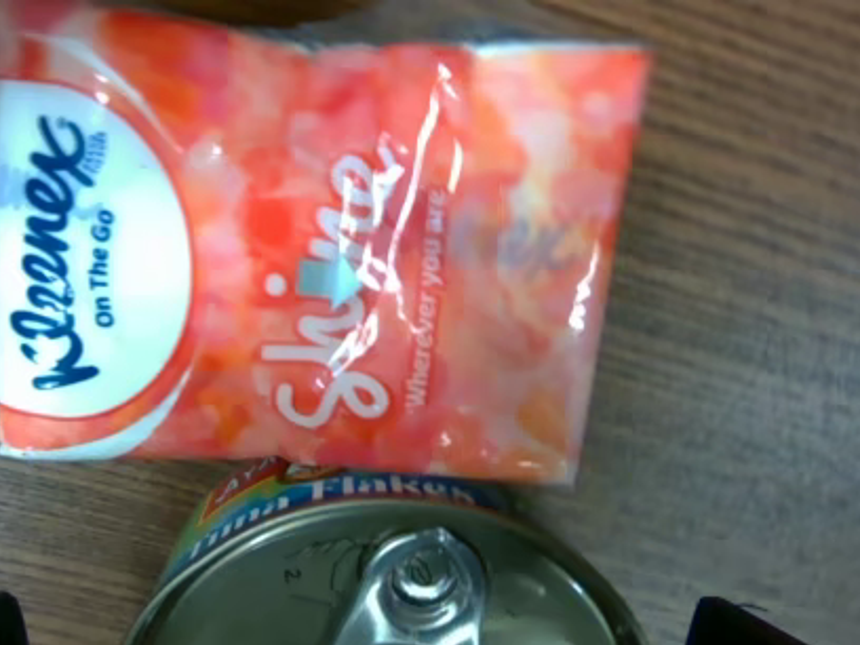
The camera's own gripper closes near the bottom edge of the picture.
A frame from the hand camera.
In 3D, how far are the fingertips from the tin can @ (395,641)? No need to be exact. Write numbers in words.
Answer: one centimetre
